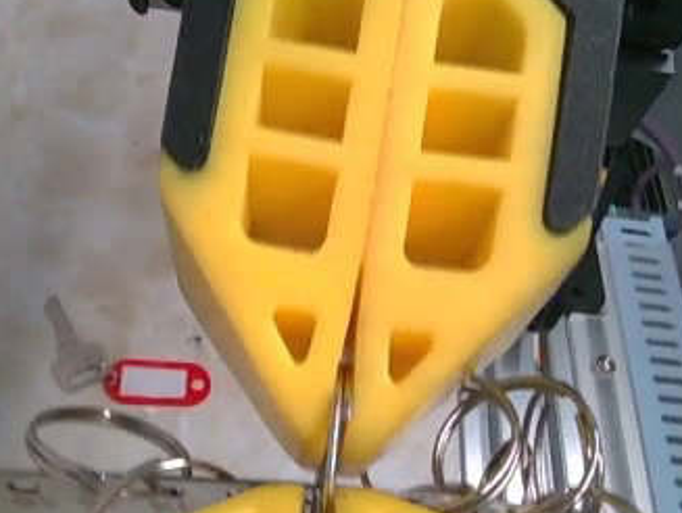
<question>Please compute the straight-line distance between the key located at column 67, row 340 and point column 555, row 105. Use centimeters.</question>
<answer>33.8</answer>
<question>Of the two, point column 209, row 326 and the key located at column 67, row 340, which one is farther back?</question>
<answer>key located at column 67, row 340</answer>
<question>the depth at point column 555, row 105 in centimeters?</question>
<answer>9.5</answer>
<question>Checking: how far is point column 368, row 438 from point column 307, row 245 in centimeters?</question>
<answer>2.6</answer>
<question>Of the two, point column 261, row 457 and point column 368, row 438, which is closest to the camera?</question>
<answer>point column 368, row 438</answer>
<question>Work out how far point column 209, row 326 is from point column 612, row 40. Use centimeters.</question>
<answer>6.0</answer>
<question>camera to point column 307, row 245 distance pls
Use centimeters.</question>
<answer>10.4</answer>
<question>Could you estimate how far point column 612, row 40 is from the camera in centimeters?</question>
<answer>9.6</answer>
